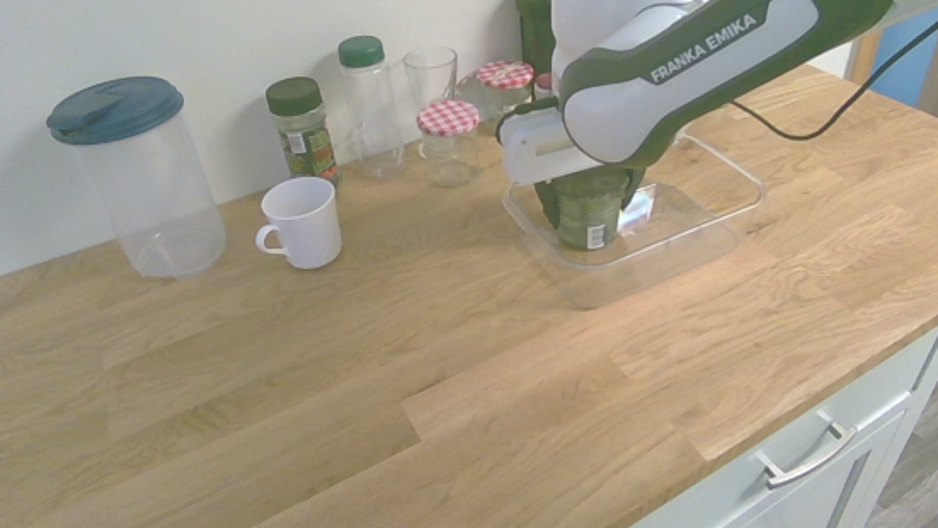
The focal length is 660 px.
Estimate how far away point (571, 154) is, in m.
0.694
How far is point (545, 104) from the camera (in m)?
0.654
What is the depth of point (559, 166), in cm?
70.1
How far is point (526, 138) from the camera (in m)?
0.660
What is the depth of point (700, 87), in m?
0.431
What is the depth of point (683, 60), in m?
0.425
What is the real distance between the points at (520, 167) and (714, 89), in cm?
28.7
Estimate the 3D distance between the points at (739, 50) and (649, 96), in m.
0.072
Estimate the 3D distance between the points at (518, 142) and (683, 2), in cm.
21.1
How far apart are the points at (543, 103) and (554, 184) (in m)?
0.111
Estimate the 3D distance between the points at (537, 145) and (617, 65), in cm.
21.6
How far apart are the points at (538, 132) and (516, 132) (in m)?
0.022
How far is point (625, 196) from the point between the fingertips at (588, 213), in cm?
5.1
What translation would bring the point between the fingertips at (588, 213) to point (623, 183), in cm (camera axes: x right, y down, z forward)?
3.7, -3.6, -3.0
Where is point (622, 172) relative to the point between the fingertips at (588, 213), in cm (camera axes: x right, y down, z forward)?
3.5, -4.7, -3.4
